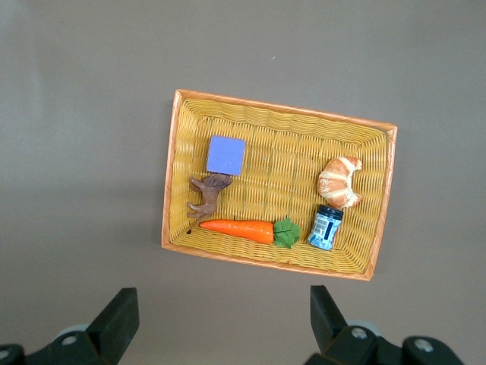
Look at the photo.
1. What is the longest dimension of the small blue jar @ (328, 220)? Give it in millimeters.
It's about 78 mm long.
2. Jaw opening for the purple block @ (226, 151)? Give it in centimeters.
6.1 cm, roughly.
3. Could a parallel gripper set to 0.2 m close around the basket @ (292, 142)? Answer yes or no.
No.
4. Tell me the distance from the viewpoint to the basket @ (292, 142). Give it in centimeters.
The basket @ (292, 142) sits about 56.9 cm away.
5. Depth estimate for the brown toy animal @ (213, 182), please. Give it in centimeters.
54.9 cm from the camera.
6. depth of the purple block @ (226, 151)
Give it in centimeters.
About 51.2 cm.
